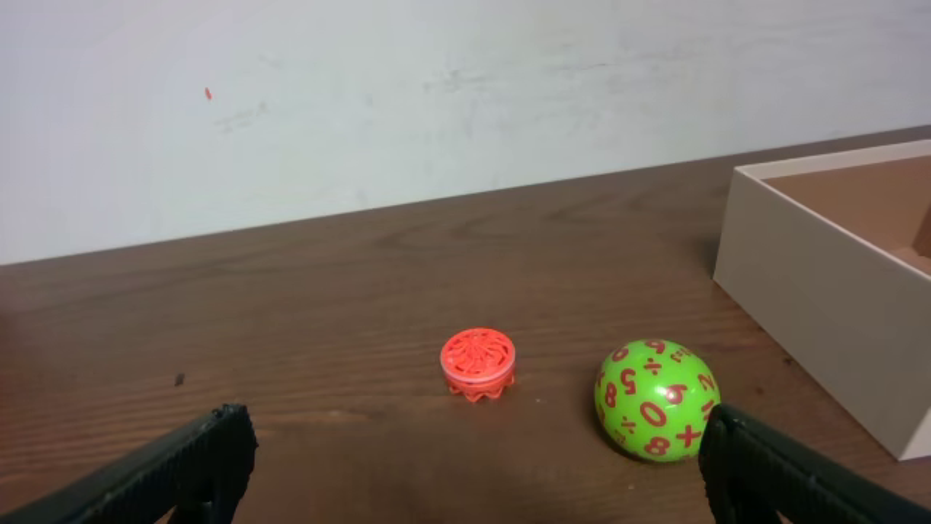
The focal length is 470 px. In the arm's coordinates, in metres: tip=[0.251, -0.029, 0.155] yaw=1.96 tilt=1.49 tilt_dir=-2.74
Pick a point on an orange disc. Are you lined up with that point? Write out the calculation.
Orange disc: at (476, 355)
Going straight down, the gripper lands: below the image
Error right in the image ≈ -0.008 m
Error up in the image ≈ 0.179 m
Image right, in the arm's axes = (cos(yaw), sin(yaw)) = (cos(1.96), sin(1.96)) = (-0.379, 0.925)
Image up, in the arm's axes = (-sin(yaw), cos(yaw)) = (-0.925, -0.379)
Move = error right × image right + error up × image up = -0.008 × (-0.379, 0.925) + 0.179 × (-0.925, -0.379) = (-0.163, -0.075) m
Target = tip + move = (0.251, -0.029) + (-0.163, -0.075) = (0.088, -0.104) m
Distance to move = √((-0.163)² + (-0.075)²) = 0.179 m
Lined up (within 0.02 m)? 0.179 ≥ 0.02, so no
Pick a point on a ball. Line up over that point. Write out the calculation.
Ball: at (658, 393)
Going straight down, the gripper lands: below the image
Error right in the image ≈ 0.086 m
Error up in the image ≈ 0.104 m
Image right, in the arm's axes = (cos(yaw), sin(yaw)) = (cos(1.96), sin(1.96)) = (-0.379, 0.925)
Image up, in the arm's axes = (-sin(yaw), cos(yaw)) = (-0.925, -0.379)
Move = error right × image right + error up × image up = 0.086 × (-0.379, 0.925) + 0.104 × (-0.925, -0.379) = (-0.129, 0.040) m
Target = tip + move = (0.251, -0.029) + (-0.129, 0.040) = (0.122, 0.011) m
Distance to move = √((-0.129)² + 0.040²) = 0.135 m
Lined up to begin with (within 0.02 m)? 0.135 ≥ 0.02, so no
